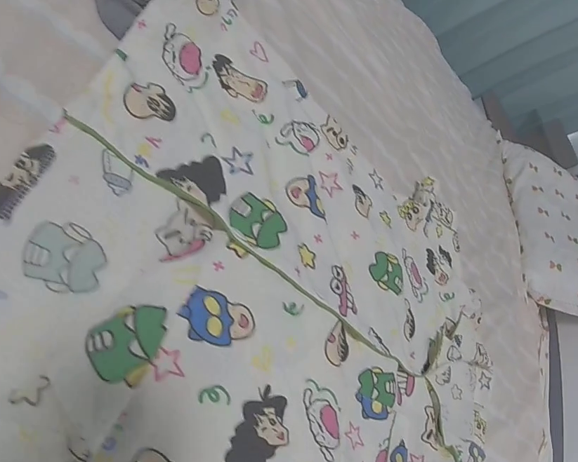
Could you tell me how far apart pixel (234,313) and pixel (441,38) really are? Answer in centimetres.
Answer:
Straight line: 163.6 centimetres.
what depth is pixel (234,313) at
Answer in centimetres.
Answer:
Roughly 25.2 centimetres.
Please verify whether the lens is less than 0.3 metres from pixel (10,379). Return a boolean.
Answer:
true
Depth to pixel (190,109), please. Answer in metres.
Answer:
Somewhere near 0.298 metres.
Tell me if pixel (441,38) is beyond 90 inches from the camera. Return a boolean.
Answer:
false
